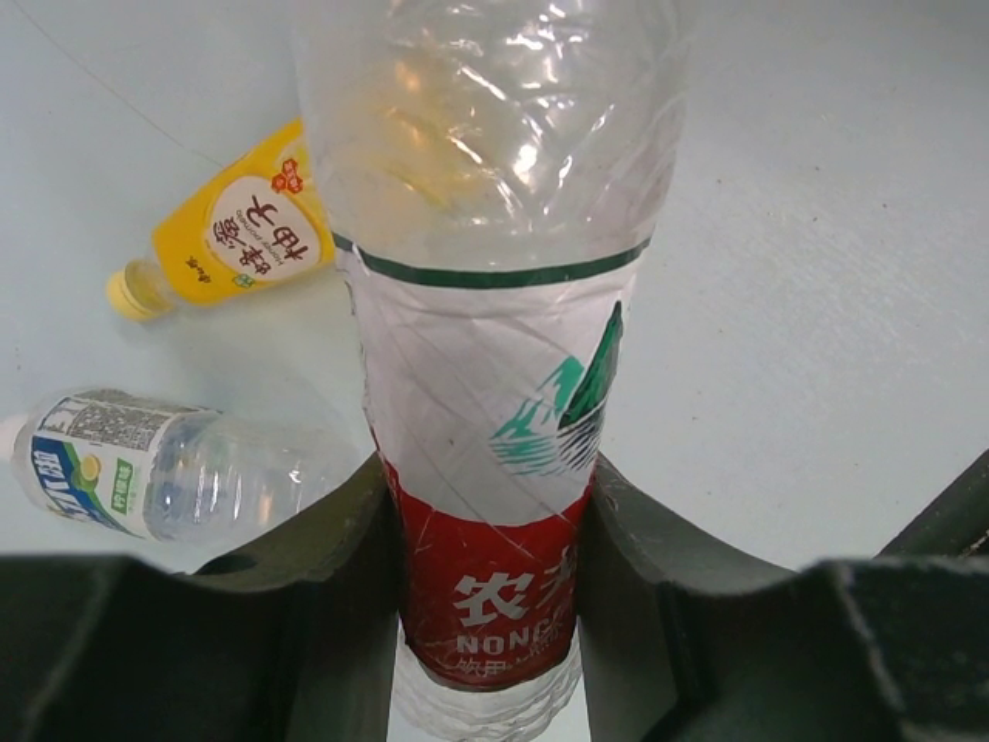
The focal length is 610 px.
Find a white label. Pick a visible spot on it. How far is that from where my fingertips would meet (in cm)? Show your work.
Where the fingertips would meet: pixel (492, 447), depth ≈ 14.9 cm
White label: pixel (95, 444), depth ≈ 28.8 cm
Forward = object depth − fingertip depth = 28.8 − 14.9 = 13.9 cm
Right of the fingertips ≈ -19.3 cm
Down from the fingertips ≈ 1.5 cm
Total distance = √(forward² + right² + down²) = √(13.9² + (-19.3)² + 1.5²) = 23.8 cm
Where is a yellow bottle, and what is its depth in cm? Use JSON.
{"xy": [252, 231], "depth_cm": 27.9}
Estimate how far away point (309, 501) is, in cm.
27.7
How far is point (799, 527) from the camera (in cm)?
27.5
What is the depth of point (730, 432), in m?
0.281
